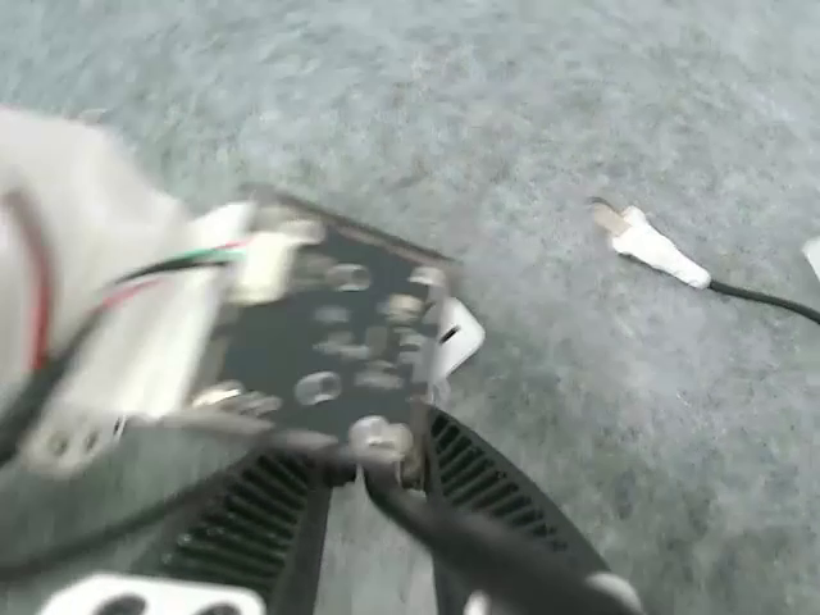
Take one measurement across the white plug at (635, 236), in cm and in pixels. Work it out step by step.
Real size ≈ 4.8 cm
Edges: (594, 199), (688, 285)
Size in the image = √((688 - 594)² + (285 - 199)²) = 127 px
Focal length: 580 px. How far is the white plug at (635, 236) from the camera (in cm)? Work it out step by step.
Distance = focal length × real size / size in the image = 580 × 4.8 / 127 = 21.9 cm
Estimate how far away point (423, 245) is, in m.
0.226
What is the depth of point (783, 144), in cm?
24.0
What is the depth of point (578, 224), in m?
0.230
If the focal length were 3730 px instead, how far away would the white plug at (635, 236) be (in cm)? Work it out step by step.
Distance = focal length × real size / size in the image = 3730 × 4.8 / 127 = 141.0 cm
